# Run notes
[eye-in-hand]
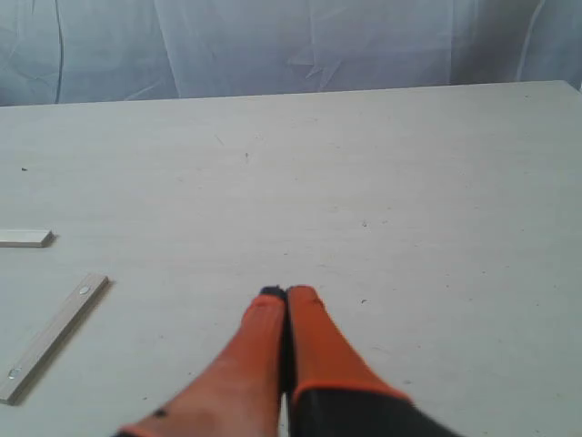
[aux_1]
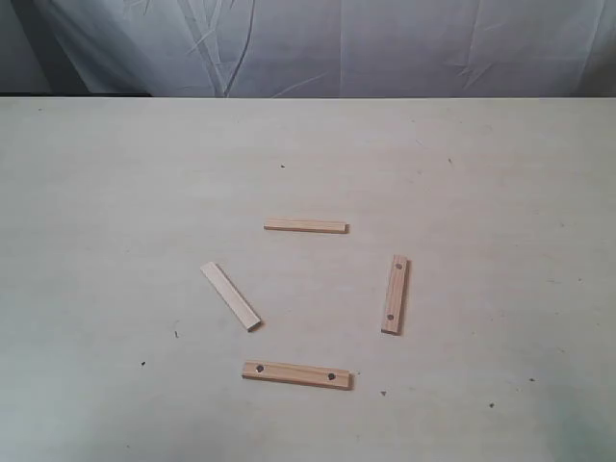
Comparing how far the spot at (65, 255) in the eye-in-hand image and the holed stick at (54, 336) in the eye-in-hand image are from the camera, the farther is the spot at (65, 255) in the eye-in-hand image.
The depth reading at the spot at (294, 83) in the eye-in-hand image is 0.77 metres.
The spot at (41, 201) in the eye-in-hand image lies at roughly 0.48 metres from the camera.
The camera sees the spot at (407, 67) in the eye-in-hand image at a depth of 0.75 metres.
